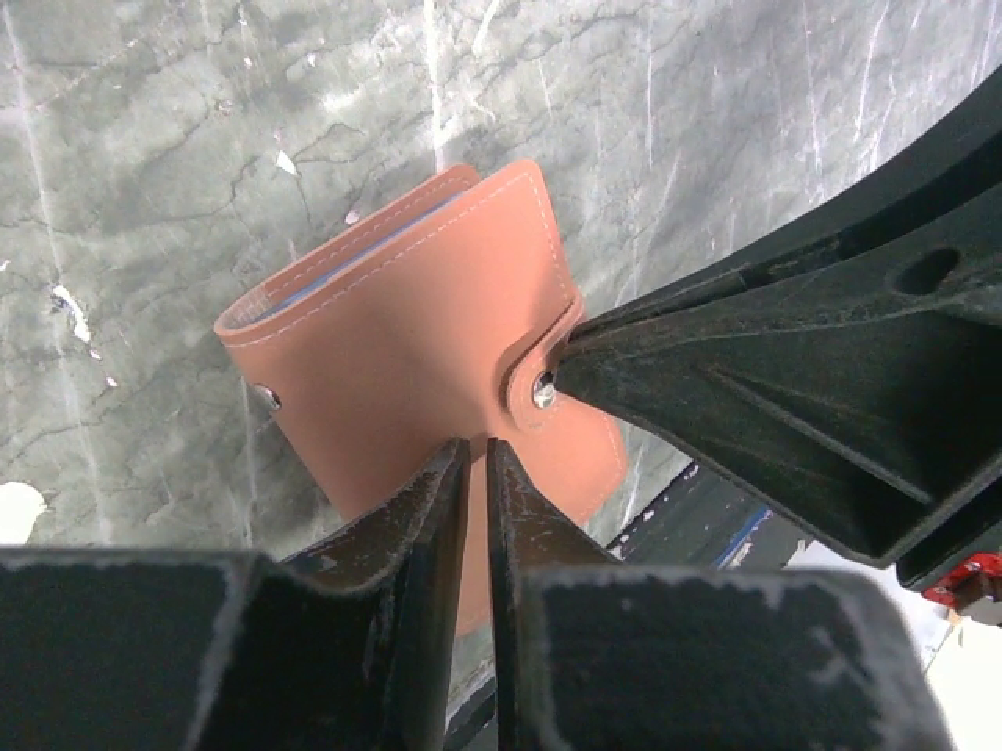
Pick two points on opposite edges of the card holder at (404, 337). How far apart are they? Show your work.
Real size ~ 7.4 cm
Edges: (320, 486), (579, 319)
Size in the image = sqrt((579 - 320)**2 + (486 - 319)**2) = 308 px
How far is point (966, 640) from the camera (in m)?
0.71
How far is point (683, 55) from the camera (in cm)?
18.7
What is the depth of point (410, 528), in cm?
9.0
